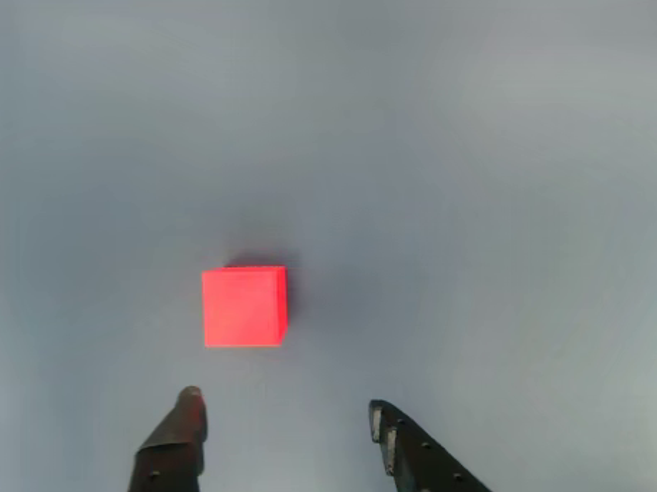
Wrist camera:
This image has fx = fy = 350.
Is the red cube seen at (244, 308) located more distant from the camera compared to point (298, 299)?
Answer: no
